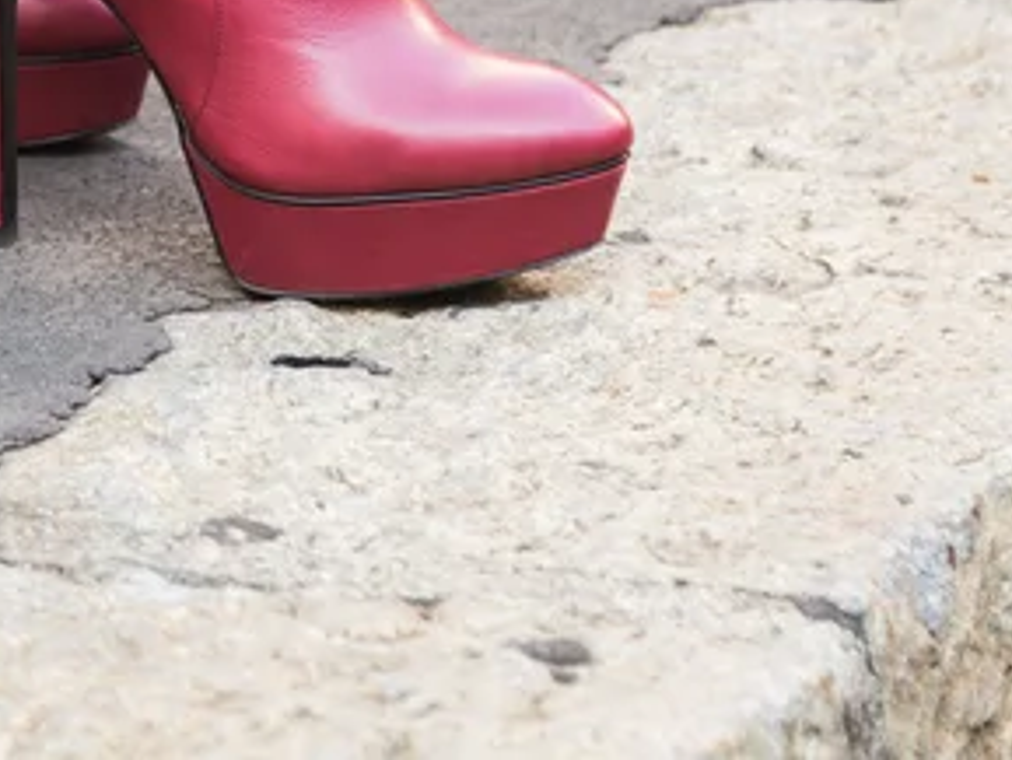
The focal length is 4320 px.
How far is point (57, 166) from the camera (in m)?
1.474
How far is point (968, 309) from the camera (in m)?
1.328
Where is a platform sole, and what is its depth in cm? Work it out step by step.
Pixel: (400, 236)
Endpoints: (218, 243), (611, 218)
Apparent span = √((611 − 218)² + (243 − 218)²) = 394 px
Physical span ≈ 12.0 cm
Distance = focal length × physical span ÷ apparent span = 4320 × 12.0 ÷ 394 = 131.6 cm
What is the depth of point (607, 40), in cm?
162.0
